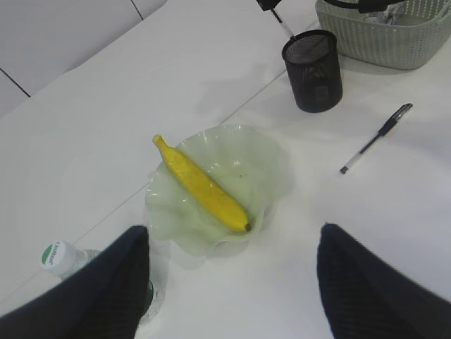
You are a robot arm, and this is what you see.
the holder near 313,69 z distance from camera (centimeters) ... 52.7
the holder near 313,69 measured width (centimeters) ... 7.9
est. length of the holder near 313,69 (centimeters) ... 13.2
